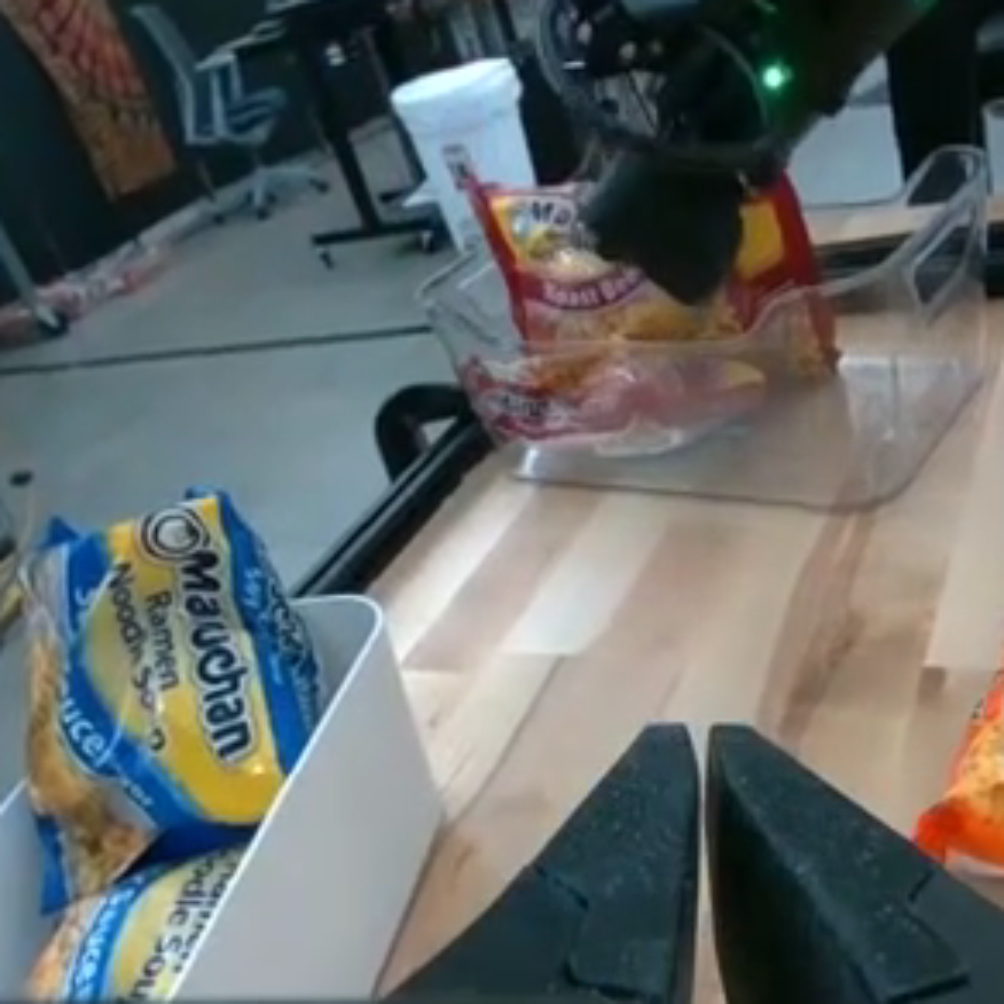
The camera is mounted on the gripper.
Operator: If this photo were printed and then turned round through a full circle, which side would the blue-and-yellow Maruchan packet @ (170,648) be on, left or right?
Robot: Left.
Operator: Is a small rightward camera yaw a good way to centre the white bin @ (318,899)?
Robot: No.
